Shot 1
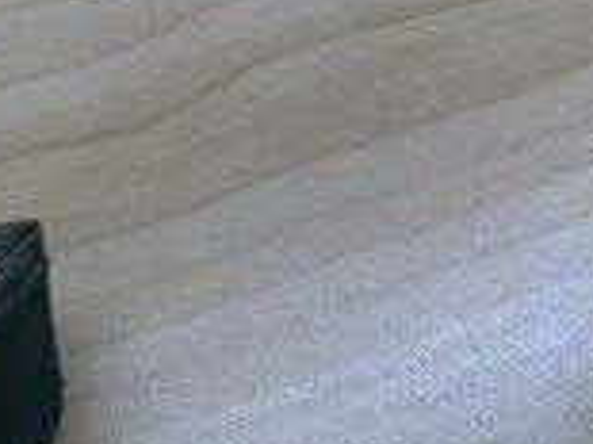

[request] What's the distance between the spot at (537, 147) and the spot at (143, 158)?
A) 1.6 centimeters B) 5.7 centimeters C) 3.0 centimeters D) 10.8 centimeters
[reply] B
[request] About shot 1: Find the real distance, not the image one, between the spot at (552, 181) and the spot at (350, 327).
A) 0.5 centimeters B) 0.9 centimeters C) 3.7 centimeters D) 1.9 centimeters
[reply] C
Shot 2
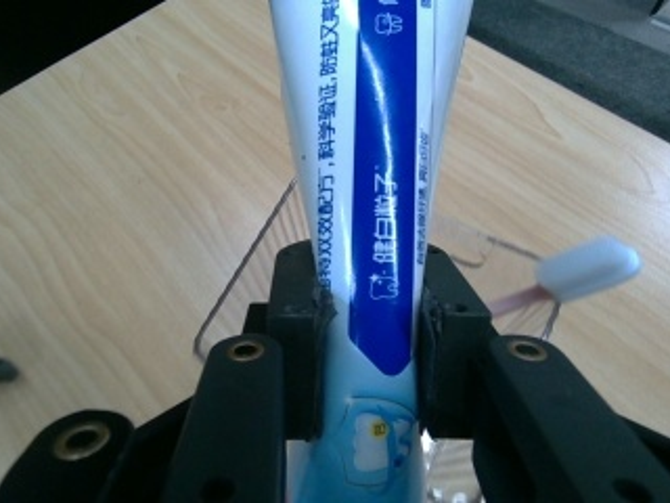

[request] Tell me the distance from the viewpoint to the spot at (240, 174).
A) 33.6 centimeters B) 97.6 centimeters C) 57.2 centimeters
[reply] A
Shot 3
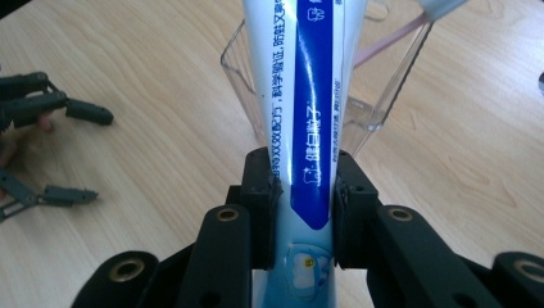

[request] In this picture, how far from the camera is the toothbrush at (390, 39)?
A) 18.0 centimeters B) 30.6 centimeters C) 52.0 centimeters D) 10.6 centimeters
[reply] A
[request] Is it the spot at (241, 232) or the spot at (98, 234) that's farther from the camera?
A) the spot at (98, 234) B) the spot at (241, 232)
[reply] A
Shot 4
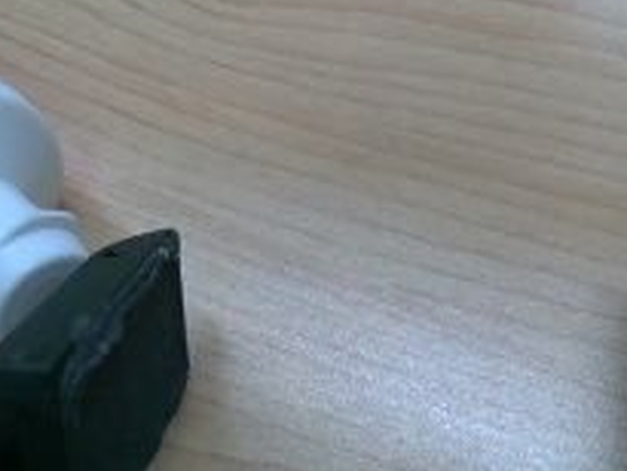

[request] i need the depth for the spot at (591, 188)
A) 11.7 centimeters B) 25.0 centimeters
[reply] A
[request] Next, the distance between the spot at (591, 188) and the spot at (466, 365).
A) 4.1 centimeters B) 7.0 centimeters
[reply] A
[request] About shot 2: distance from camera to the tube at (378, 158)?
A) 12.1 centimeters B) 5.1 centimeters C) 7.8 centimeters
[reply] C
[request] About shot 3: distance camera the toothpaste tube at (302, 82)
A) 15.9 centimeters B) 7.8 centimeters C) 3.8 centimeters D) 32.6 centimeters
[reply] B
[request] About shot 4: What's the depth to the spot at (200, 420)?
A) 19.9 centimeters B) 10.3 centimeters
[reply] B
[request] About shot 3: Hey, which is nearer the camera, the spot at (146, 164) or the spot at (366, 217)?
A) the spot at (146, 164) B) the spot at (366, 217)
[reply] B
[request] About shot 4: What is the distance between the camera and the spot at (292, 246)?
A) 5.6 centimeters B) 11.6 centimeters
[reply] B
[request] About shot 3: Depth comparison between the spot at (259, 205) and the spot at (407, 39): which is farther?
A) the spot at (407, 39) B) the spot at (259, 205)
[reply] A
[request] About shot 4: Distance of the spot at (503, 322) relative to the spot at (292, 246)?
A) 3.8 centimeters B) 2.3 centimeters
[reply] A
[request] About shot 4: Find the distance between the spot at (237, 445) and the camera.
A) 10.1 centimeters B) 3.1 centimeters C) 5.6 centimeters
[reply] A
